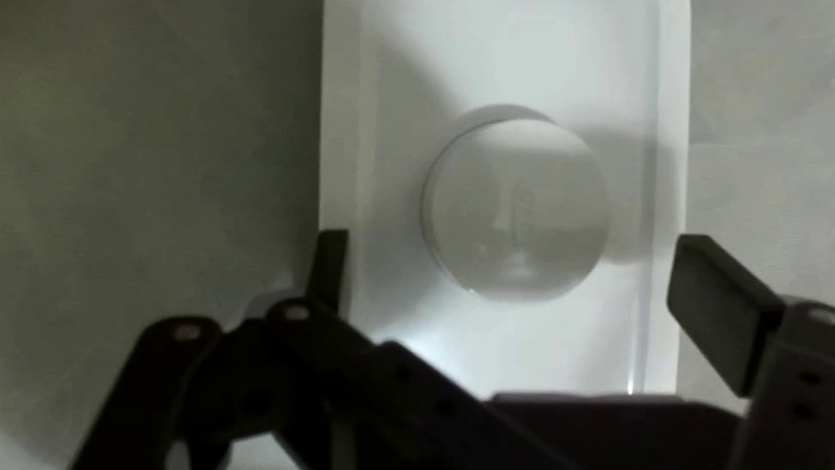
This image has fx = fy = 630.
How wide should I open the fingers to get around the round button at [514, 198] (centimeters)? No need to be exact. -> 5 cm
